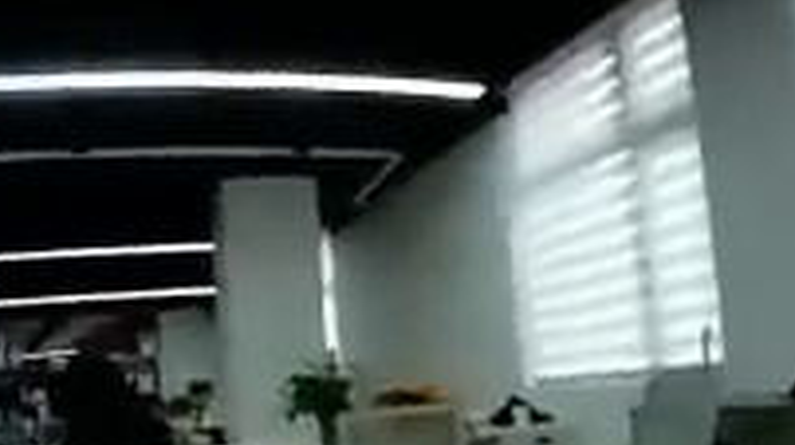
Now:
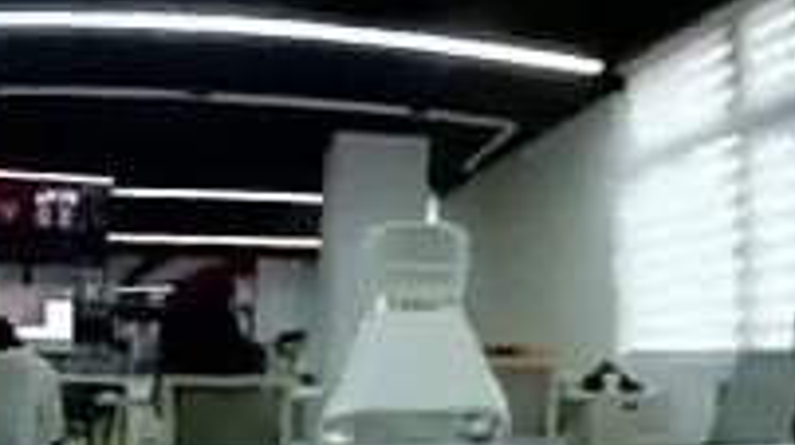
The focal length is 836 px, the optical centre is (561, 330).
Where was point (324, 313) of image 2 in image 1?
[226, 364]
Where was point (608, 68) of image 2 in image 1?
[490, 91]
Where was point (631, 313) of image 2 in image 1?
[535, 339]
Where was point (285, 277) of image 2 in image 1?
[187, 325]
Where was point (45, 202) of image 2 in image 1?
out of view
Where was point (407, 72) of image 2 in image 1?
[287, 112]
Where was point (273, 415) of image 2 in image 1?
out of view
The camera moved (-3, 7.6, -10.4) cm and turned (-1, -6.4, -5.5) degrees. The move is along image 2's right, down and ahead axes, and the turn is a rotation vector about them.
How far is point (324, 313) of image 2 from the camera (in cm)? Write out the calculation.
Match in image 1: (226, 364)
Lens distortion: too large to triangulate
Depth ≈ 501.3 cm
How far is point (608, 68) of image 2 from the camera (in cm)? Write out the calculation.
Match in image 1: (490, 91)
Lens distortion: too large to triangulate
Depth ≈ 469.5 cm
